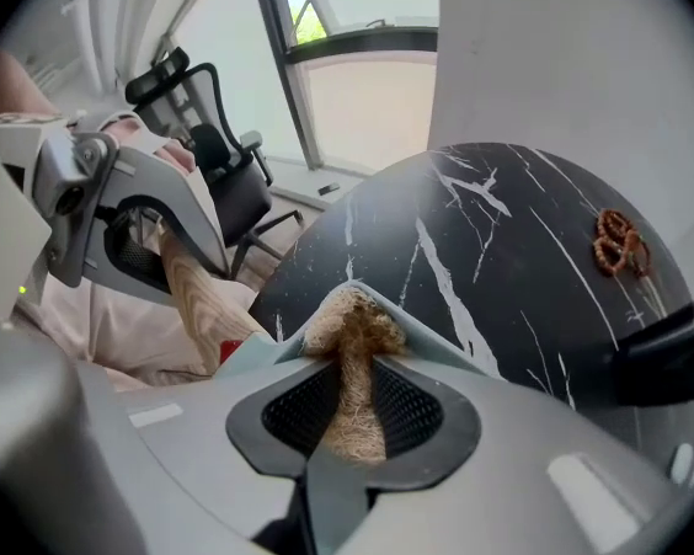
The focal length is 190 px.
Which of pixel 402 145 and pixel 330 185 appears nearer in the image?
pixel 402 145

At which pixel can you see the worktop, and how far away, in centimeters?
(512, 273), 12.1 centimeters

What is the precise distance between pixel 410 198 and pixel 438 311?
12.0 centimetres

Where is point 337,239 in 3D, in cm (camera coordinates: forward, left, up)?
(16.7, 0.9, 3.5)

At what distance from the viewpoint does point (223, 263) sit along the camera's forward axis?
0.126 metres

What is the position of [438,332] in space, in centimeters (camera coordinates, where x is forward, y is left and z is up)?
(11.6, -6.2, -3.8)

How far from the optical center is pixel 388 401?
0.085 m

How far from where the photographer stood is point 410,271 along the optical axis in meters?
0.140

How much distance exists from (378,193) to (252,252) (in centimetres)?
120.5

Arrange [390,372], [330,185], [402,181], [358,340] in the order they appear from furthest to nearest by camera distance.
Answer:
[330,185]
[402,181]
[358,340]
[390,372]

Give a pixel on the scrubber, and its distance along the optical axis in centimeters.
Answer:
(354,327), 10.7 centimeters

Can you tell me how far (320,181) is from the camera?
1287mm

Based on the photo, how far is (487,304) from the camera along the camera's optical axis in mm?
116

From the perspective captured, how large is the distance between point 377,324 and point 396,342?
17 millimetres

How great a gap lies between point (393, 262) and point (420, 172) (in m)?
0.135

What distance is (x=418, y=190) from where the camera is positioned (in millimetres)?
181

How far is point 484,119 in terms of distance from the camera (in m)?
0.348

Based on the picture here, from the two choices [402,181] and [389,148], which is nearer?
[402,181]

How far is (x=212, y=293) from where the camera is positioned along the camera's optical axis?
0.108 m
